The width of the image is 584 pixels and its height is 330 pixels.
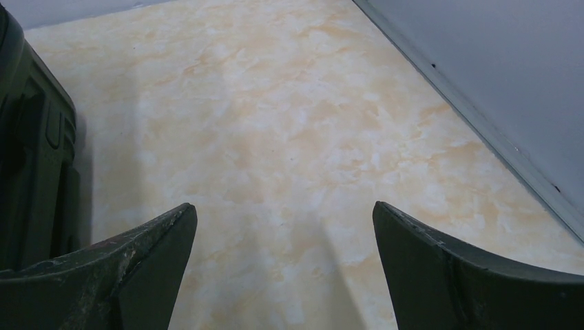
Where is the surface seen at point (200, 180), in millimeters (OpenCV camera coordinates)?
(-80, 12, 258)

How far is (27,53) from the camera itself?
0.223m

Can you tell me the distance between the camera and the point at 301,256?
0.712 ft

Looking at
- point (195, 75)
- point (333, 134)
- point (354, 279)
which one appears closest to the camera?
point (354, 279)

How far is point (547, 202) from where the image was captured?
0.774 feet

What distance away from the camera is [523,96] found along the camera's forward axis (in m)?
0.289

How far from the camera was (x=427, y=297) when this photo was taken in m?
0.091

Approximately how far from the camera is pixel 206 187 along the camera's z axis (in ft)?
0.832

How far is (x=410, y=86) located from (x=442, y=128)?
6.2 centimetres

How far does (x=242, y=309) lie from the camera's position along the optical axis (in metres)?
0.198

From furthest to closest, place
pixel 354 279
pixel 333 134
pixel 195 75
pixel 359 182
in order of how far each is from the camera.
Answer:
pixel 195 75 > pixel 333 134 > pixel 359 182 > pixel 354 279

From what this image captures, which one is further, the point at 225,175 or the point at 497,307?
the point at 225,175

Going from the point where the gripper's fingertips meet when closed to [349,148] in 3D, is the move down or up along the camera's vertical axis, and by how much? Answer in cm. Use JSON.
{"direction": "up", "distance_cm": 3.7}

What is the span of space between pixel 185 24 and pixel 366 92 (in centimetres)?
26.5

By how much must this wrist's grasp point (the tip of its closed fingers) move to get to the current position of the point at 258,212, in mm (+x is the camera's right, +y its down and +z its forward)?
(-23, 16, 90)

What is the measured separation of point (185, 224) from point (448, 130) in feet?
0.822

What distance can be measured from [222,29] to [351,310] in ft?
1.188

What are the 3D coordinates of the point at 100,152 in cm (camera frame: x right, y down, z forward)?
(-18.2, -1.3, 28.0)

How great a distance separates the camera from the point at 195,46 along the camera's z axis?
371 mm

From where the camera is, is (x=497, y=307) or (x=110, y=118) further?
(x=110, y=118)

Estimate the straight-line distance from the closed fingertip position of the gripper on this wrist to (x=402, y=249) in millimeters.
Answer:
60

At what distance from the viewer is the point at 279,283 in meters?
0.207

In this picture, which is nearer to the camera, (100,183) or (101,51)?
(100,183)

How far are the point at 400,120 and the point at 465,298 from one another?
0.779ft

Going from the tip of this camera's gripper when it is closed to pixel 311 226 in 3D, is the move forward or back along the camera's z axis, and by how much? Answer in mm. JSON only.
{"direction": "forward", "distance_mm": 81}

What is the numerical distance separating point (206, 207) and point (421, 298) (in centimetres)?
18.5

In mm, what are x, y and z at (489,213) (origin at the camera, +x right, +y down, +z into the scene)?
(153, 36, 229)
